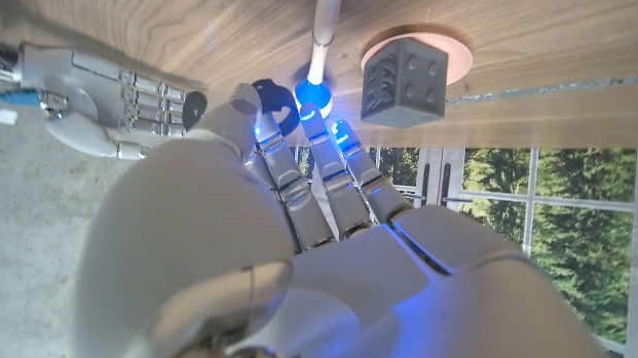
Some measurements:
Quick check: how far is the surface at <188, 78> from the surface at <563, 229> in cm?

67.8 centimeters

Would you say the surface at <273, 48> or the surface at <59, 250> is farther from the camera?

the surface at <59, 250>

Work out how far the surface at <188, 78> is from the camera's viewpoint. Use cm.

37.7 centimeters

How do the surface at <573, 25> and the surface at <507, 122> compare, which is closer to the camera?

the surface at <573, 25>

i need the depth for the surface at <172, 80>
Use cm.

39.8 centimeters

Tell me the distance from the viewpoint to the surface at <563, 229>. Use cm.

40.2 centimeters

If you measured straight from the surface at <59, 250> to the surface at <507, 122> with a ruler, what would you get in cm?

96.8 centimeters

